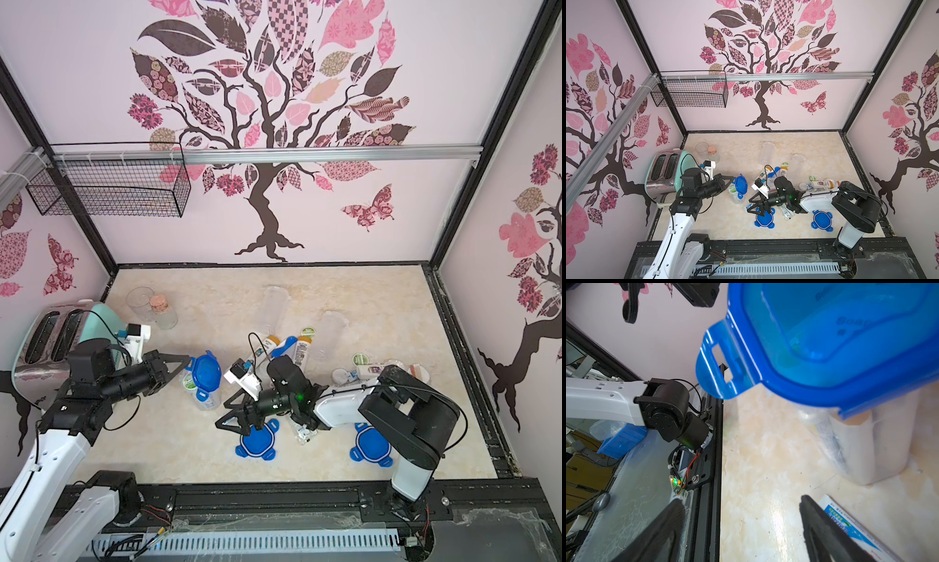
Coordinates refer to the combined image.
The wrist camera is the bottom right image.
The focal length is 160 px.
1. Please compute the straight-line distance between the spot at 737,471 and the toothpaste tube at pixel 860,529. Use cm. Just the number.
17
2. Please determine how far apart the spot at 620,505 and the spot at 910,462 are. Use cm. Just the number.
62
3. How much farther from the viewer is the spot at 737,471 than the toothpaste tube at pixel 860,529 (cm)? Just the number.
12
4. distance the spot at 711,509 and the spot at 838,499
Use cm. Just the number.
18
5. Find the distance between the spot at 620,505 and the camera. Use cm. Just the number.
43
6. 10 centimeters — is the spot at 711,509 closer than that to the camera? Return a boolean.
False
